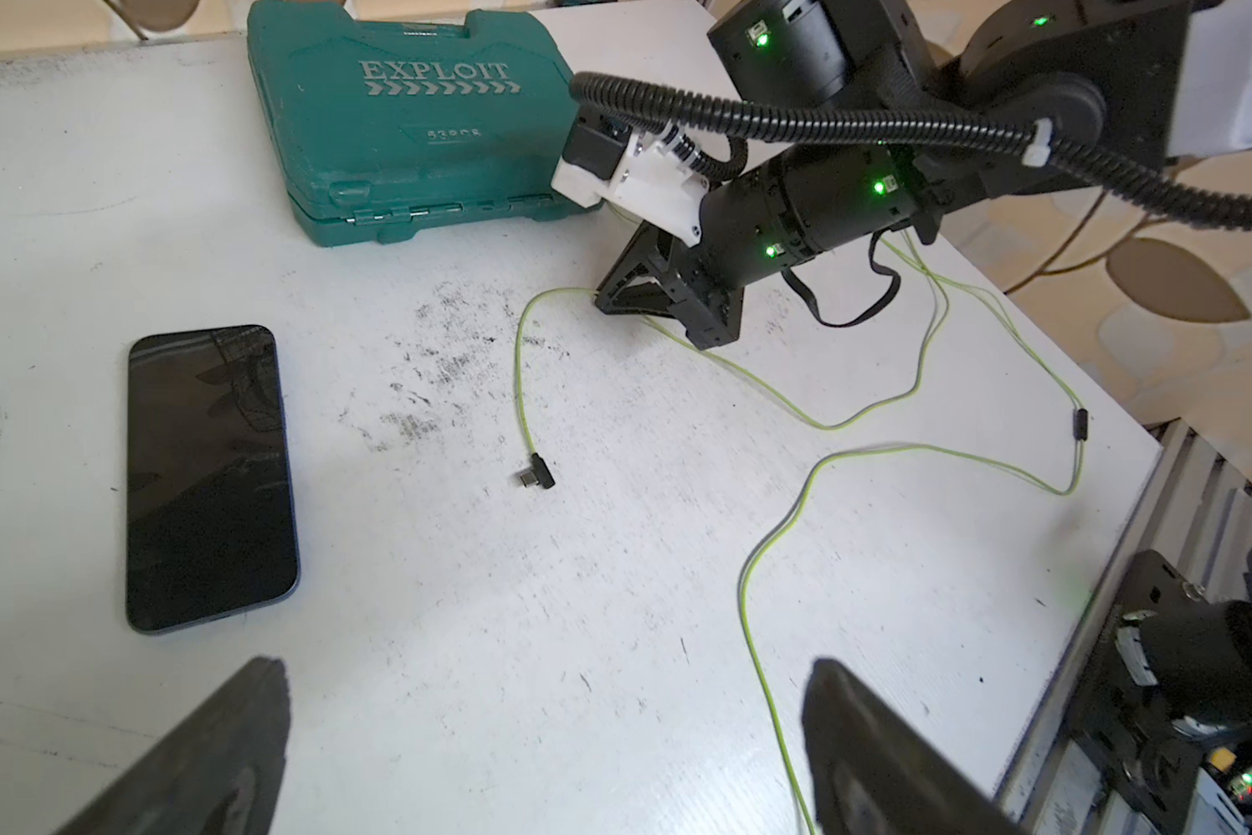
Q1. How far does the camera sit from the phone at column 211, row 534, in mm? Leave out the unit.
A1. 268

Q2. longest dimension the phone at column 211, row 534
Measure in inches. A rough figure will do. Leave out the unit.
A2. 6

